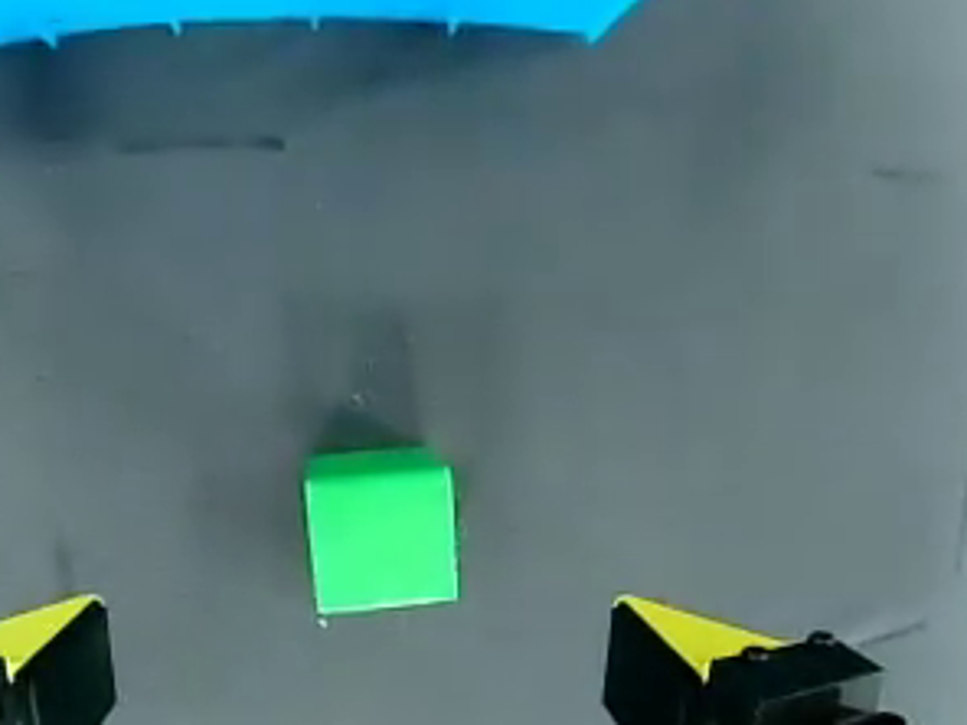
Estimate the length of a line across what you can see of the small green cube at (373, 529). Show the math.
True size ≈ 2.8 cm
Opposite edges: (308, 536), (451, 522)
Size in the image = √((451 − 308)² + (536 − 522)²) = 144 px
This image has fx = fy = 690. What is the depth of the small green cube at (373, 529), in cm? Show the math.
Depth = focal length × true size / size in the image = 690 × 2.8 / 144 = 13.4 cm
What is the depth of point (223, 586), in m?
0.16
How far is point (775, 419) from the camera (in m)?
0.17
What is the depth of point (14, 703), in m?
0.07
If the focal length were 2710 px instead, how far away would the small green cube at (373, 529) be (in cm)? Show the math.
Depth = focal length × true size / size in the image = 2710 × 2.8 / 144 = 52.7 cm
